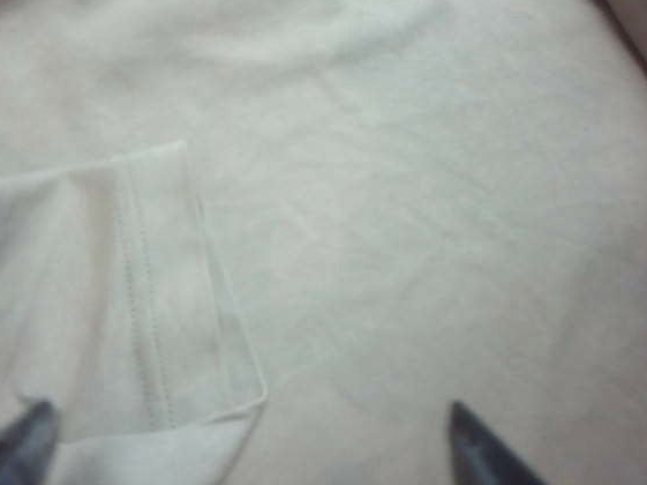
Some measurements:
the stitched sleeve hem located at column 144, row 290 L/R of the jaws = left
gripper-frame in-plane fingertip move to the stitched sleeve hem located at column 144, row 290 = left by 4.0 cm / down by 2.4 cm
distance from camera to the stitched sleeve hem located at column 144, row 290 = 16.7 cm
